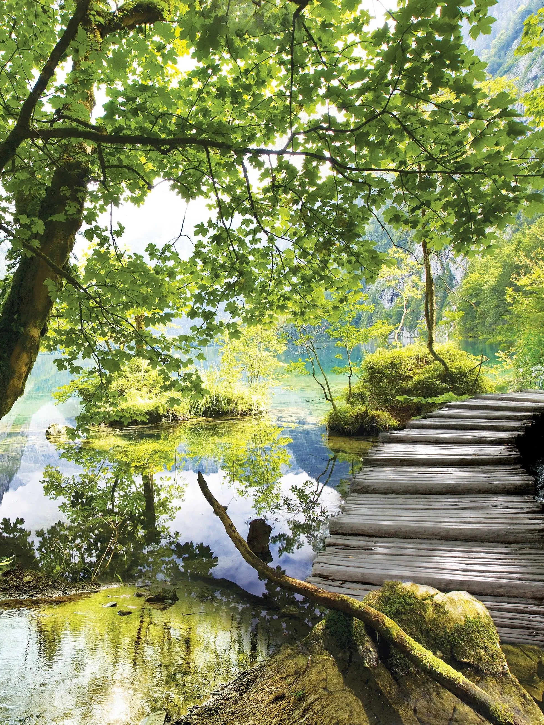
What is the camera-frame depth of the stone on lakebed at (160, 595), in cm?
386.3
